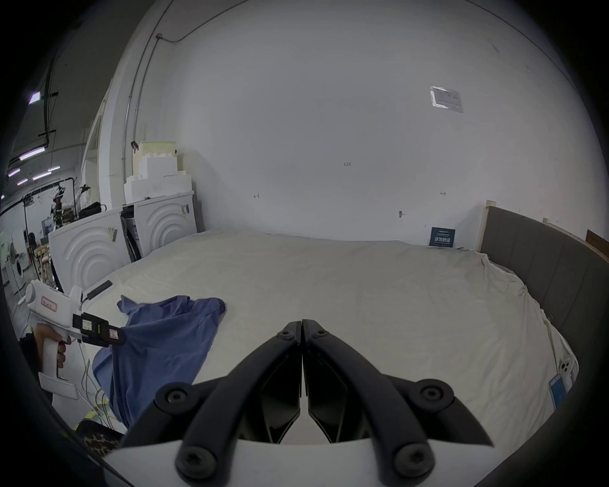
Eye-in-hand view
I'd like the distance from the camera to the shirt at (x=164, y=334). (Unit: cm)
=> About 34.2 cm from the camera.
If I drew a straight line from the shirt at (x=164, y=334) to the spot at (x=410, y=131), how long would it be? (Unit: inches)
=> approx 55.8 in
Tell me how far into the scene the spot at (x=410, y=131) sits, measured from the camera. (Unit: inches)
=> It's 31.7 in away.
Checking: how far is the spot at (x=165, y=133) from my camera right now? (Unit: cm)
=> Close to 136.3 cm.
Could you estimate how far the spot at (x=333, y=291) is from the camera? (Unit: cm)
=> The spot at (x=333, y=291) sits about 56.2 cm away.
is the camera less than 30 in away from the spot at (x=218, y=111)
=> no
